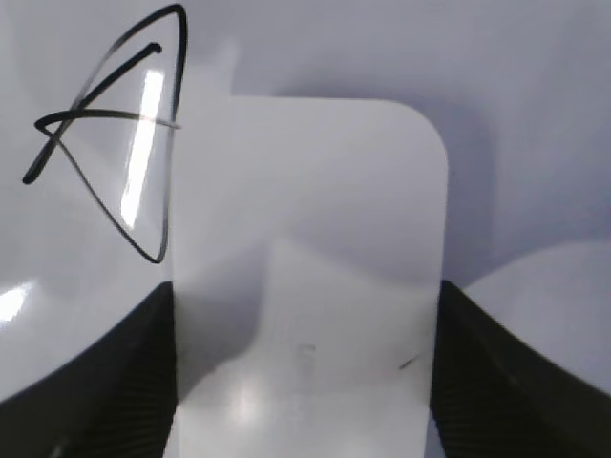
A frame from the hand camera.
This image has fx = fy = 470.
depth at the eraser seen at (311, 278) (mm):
111
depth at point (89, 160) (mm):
163
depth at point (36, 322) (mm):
188
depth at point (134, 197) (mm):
163
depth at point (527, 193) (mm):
130
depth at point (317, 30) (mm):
130
